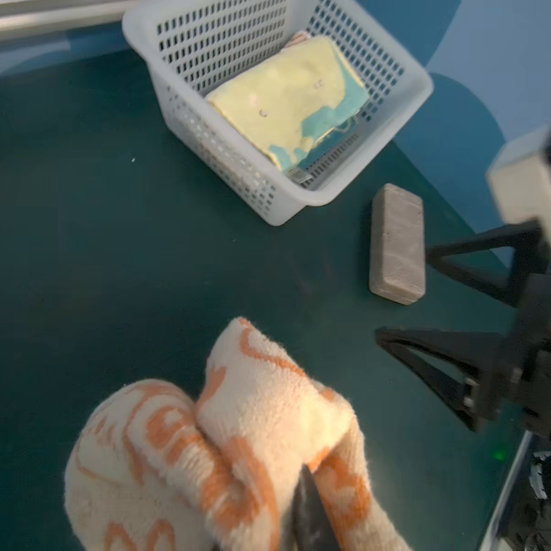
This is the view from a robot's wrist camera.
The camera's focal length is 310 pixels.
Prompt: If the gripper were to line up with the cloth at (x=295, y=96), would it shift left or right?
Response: Right.

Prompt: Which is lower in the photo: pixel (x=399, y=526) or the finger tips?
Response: Pixel (x=399, y=526).

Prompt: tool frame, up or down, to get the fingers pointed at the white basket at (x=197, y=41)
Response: Up.

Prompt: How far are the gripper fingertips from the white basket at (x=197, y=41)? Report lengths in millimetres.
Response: 430 millimetres.

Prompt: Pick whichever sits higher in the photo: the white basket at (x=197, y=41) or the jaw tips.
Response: The white basket at (x=197, y=41).

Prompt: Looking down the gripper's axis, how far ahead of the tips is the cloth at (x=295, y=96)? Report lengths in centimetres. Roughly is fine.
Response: 41 centimetres.

